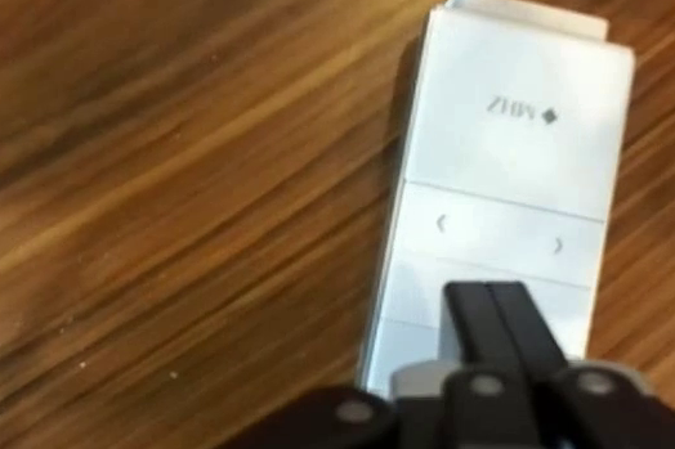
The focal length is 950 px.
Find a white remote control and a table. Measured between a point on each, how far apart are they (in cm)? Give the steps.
White remote control: pixel (518, 134), depth ≈ 19.2 cm
Table: pixel (1, 161), depth ≈ 19.3 cm
Gap across the image ≈ 10.5 cm
Depth gap = 19.3 - 19.2 = 0.1 cm
Straight-line distance = √(gap across the image² + depth gap²) = √(10.5² + 0.1²) = 10.5 cm
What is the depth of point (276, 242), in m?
0.199
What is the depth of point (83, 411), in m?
0.192
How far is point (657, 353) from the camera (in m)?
0.207
